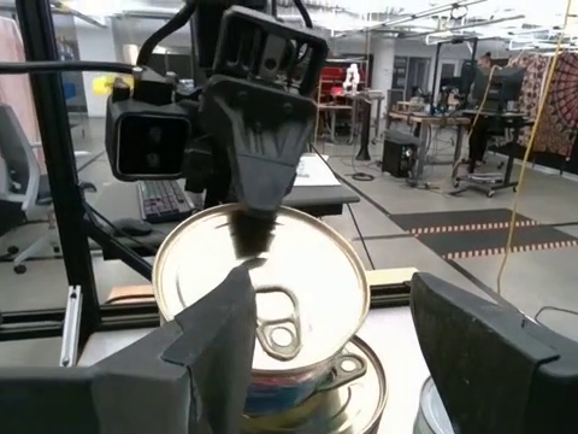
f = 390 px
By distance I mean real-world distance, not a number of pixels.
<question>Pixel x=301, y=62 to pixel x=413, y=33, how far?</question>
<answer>634.3 cm.</answer>
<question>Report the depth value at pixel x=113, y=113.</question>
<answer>22.5 cm.</answer>
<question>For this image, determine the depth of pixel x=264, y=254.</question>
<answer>17.3 cm.</answer>
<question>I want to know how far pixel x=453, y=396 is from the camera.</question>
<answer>8.1 cm.</answer>
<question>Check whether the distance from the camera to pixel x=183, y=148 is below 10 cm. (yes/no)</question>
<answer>No.</answer>
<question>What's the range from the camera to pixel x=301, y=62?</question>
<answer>21.6 cm.</answer>
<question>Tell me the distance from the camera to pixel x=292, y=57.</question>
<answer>21.1 cm.</answer>
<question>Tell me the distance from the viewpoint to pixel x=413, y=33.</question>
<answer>568.5 cm.</answer>
